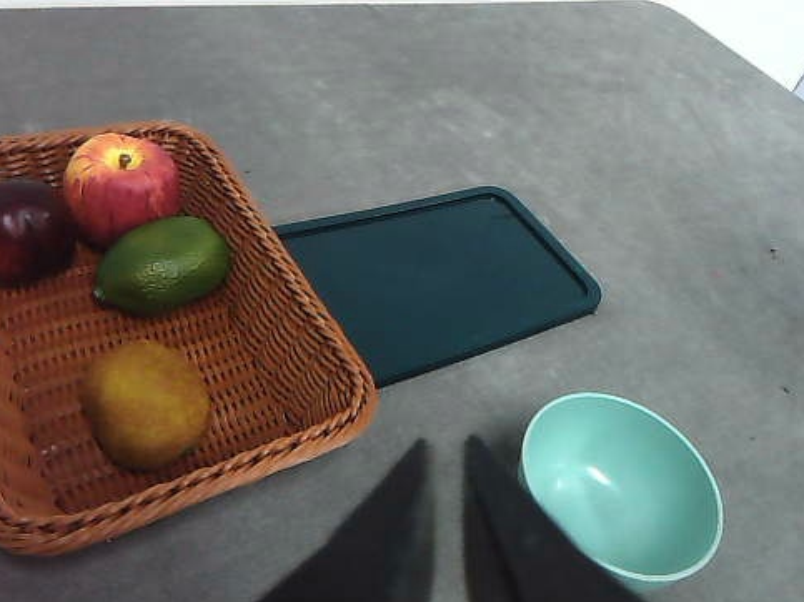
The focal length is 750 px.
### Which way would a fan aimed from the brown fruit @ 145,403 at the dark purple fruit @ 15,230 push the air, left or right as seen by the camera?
left

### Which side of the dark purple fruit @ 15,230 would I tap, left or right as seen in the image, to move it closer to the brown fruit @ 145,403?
left

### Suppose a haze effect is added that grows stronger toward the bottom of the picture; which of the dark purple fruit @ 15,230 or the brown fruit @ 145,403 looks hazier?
the brown fruit

